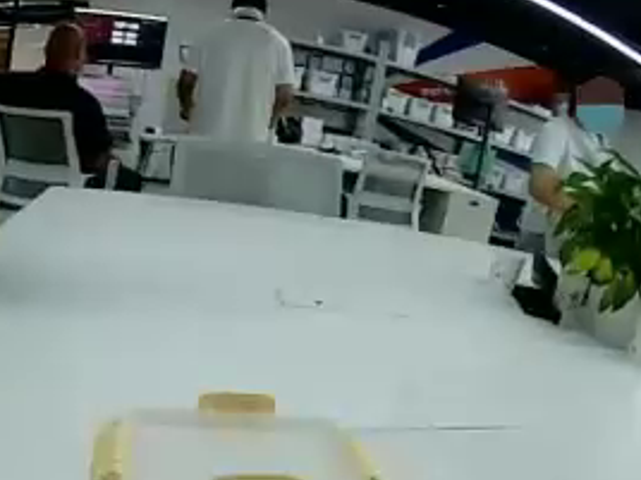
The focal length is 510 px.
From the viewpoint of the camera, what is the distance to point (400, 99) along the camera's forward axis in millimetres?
6419

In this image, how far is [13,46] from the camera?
4.881 meters

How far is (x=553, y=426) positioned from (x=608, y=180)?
555mm

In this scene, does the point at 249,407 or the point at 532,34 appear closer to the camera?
the point at 249,407

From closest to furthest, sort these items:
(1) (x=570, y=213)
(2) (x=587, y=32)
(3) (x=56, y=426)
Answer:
(3) (x=56, y=426)
(1) (x=570, y=213)
(2) (x=587, y=32)

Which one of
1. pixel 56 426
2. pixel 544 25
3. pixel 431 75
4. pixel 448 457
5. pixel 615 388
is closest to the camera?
pixel 56 426

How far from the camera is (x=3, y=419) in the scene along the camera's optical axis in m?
0.312

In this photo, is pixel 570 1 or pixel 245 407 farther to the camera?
pixel 570 1

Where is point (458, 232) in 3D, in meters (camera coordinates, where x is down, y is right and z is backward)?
(-0.069, 1.022, -3.669)

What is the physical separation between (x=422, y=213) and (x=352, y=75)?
3.136 meters

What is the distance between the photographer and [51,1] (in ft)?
16.325

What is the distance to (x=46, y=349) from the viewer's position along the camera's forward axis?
422 millimetres

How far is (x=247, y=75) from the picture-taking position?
2663mm

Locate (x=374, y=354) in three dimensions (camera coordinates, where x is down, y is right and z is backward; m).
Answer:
(0.131, 0.063, -0.570)

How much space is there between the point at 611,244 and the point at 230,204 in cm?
86.2

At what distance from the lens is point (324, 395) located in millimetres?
460

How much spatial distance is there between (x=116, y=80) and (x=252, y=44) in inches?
52.32

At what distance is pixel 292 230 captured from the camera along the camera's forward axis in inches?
42.41

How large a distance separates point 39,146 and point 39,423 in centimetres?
210.0

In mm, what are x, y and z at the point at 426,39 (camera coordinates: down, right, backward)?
(-2723, 1464, -6350)

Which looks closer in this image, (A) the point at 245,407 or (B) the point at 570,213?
(A) the point at 245,407

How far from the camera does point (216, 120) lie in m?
2.661

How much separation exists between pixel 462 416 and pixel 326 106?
6100 mm
